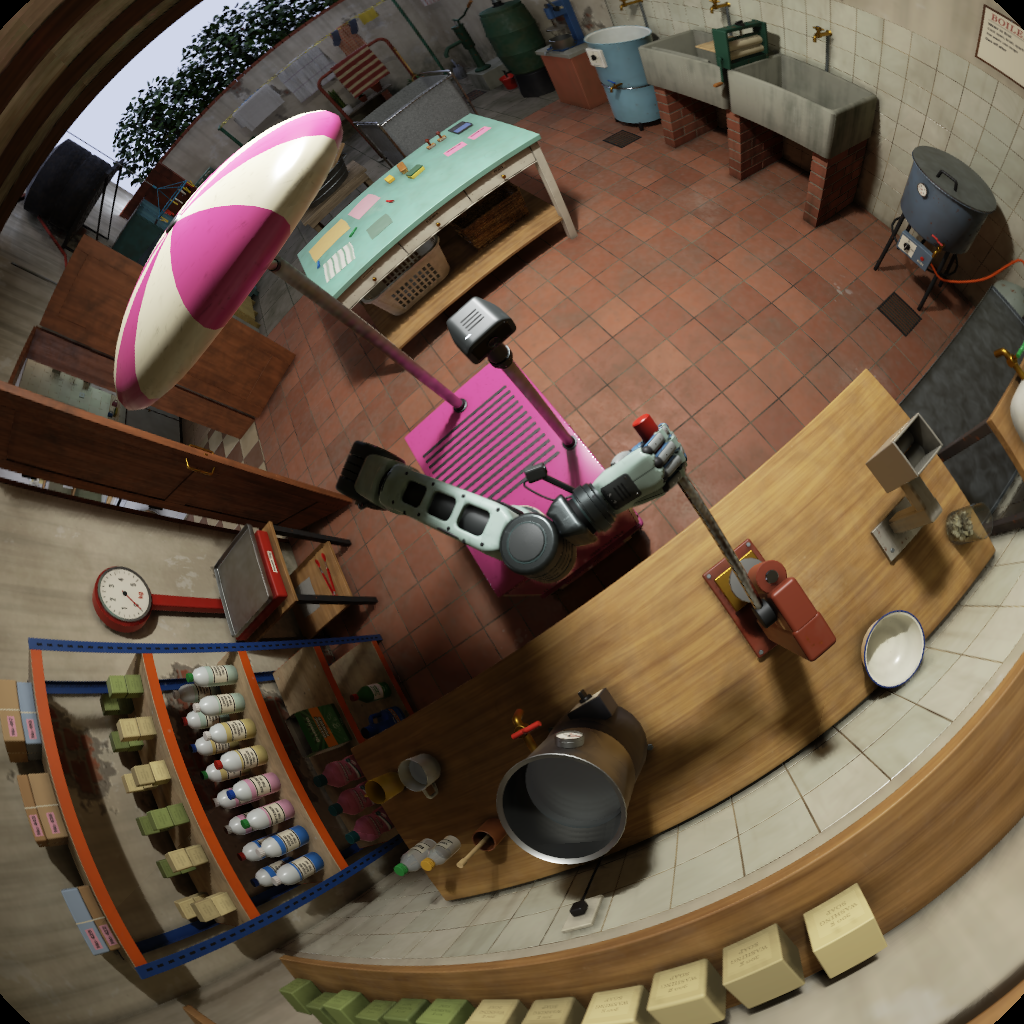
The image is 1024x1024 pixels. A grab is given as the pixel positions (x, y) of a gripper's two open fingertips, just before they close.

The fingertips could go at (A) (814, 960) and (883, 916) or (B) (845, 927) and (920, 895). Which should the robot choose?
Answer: A

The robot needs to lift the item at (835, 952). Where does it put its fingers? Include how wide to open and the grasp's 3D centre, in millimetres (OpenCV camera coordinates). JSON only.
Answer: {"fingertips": [[807, 952], [882, 909]], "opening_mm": 85, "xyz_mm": [325, 410, 166]}

